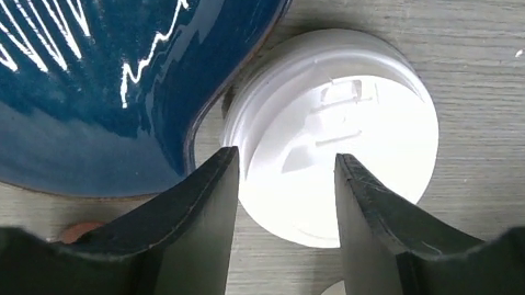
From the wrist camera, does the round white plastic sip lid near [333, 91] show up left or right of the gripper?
right
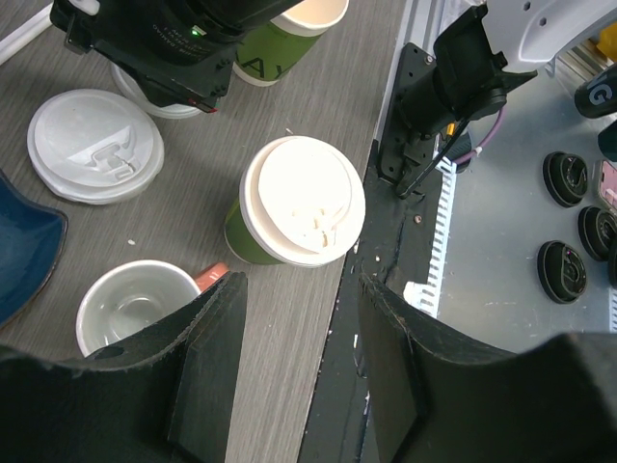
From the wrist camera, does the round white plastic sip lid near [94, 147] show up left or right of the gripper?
left
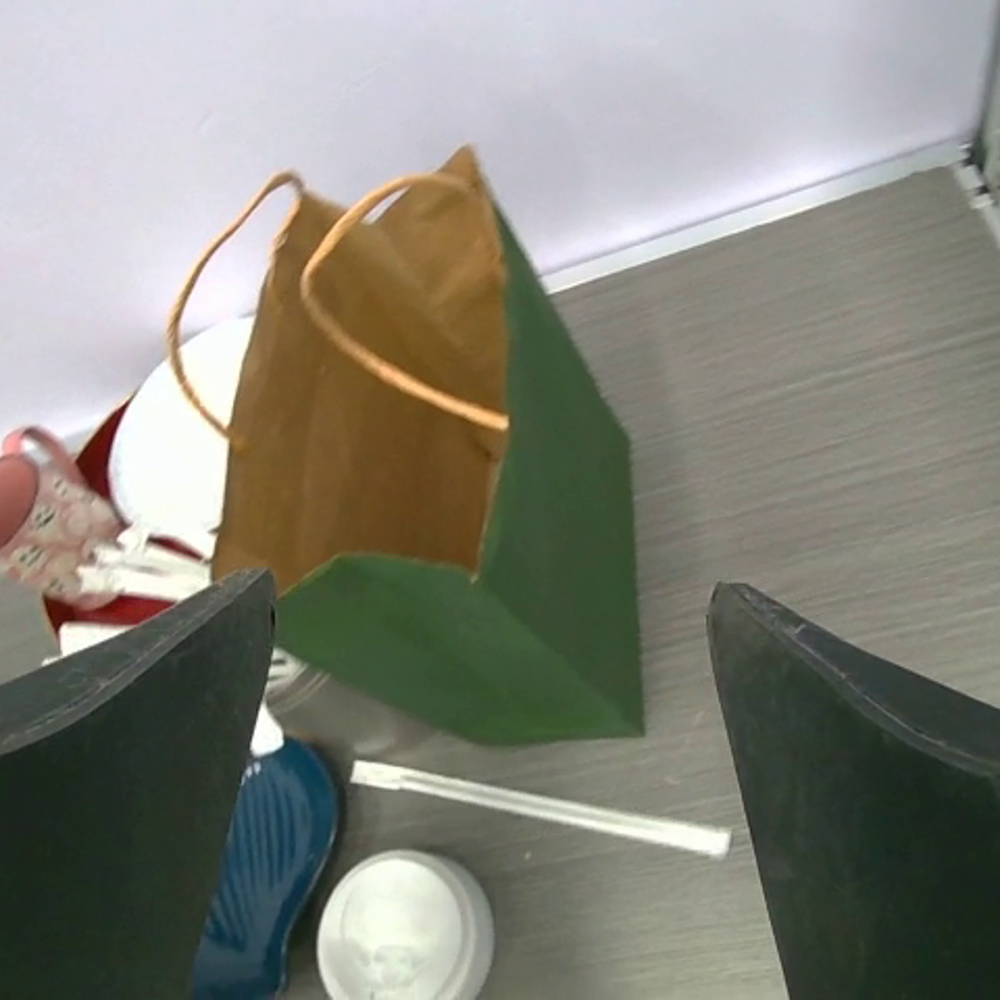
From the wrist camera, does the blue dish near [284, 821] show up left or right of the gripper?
left
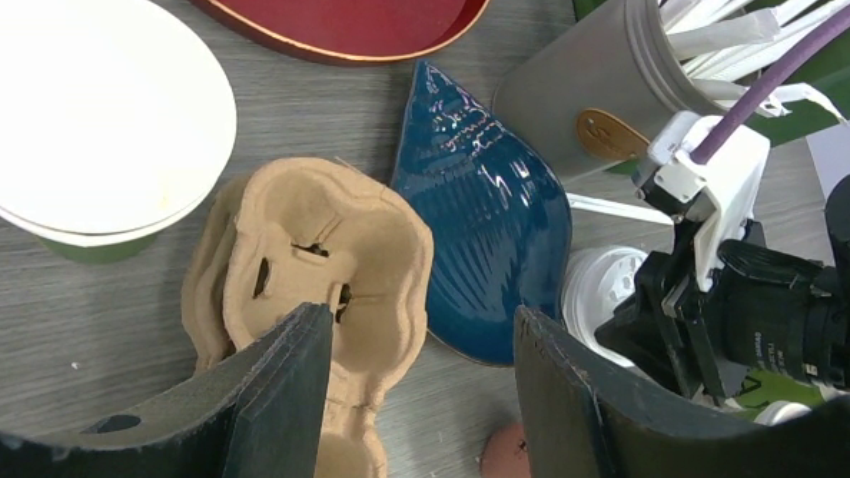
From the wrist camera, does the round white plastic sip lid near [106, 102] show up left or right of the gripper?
left
